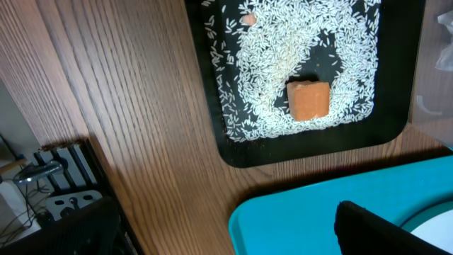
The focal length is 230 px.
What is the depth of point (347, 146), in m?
0.262
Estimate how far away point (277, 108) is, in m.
0.251
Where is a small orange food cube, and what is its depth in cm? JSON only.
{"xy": [308, 94], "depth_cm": 22.2}
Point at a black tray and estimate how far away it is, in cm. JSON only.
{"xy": [370, 132], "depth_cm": 26.3}
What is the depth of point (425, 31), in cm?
22.4
